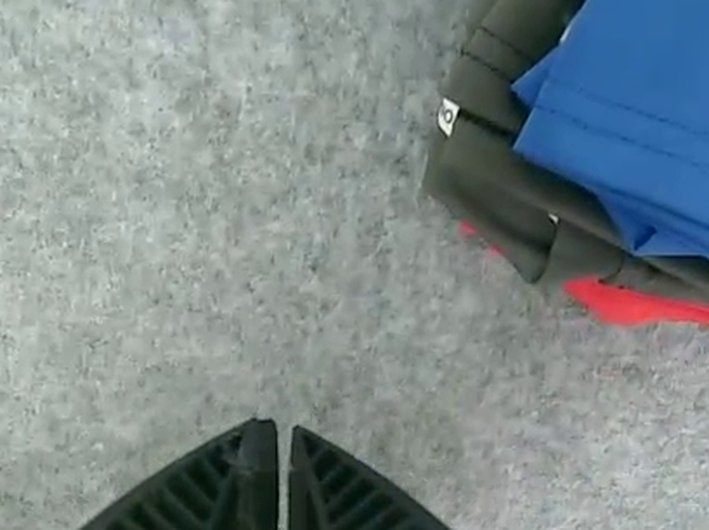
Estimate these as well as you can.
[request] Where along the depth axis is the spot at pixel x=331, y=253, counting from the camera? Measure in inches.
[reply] 9.0 in.
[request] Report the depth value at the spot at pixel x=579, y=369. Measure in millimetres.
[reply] 243 mm.
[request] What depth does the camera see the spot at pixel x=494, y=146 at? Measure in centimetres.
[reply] 19.0 cm.
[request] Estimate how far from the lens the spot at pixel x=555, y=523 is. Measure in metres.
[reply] 0.258 m.
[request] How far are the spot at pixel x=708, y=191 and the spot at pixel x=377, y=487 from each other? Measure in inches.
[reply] 4.1 in.
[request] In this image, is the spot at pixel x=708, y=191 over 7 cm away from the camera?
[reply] Yep.
